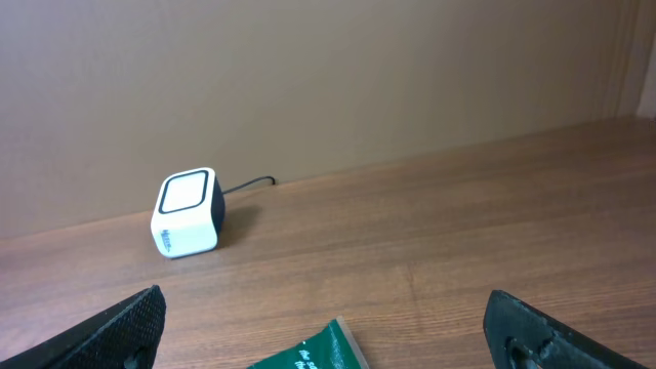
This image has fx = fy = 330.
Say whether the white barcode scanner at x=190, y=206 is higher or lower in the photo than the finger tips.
Higher.

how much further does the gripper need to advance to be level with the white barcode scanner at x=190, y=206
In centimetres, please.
About 34.3 cm.

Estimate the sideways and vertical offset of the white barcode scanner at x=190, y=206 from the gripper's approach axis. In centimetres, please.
Left 19.4 cm and down 15.5 cm.

